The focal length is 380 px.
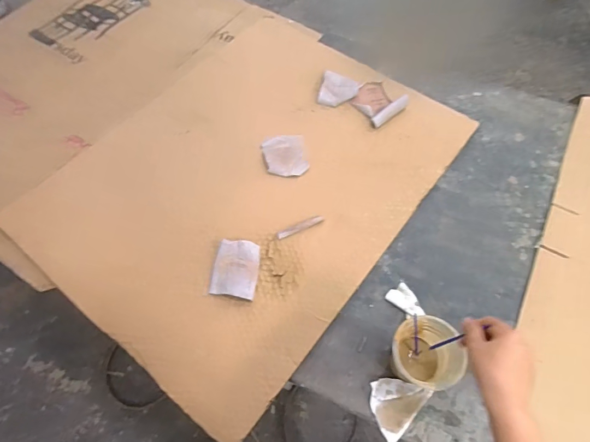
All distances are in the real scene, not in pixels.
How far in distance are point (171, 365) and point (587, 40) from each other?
2415 millimetres

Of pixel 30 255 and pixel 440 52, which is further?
pixel 440 52

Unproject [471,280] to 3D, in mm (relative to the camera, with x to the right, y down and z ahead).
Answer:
(373, 127, 801)

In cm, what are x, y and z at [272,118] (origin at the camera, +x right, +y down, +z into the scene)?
(-5.8, -26.9, 99.5)

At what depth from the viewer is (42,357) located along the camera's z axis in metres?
1.318

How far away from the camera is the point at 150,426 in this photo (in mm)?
1210

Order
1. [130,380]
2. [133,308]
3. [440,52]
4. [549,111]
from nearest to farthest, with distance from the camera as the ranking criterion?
1. [133,308]
2. [549,111]
3. [130,380]
4. [440,52]

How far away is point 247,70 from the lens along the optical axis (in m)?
1.074

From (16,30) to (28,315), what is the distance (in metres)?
0.949

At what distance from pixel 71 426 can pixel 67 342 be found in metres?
0.276

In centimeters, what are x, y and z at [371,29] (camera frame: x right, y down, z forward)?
(43.4, -109.4, 215.6)

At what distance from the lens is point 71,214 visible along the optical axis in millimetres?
845

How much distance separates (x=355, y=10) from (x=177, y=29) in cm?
135.8

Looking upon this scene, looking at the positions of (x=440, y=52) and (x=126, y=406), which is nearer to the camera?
(x=126, y=406)

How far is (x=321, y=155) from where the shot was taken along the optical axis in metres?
0.944

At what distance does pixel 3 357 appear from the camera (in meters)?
1.311

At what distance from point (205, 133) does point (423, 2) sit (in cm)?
173.7

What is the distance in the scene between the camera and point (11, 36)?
1.114 m

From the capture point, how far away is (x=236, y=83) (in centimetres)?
105.3

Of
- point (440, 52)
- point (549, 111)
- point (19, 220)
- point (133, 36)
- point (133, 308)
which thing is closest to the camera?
point (133, 308)

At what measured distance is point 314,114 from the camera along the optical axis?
3.277 ft

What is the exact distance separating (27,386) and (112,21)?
1.235m
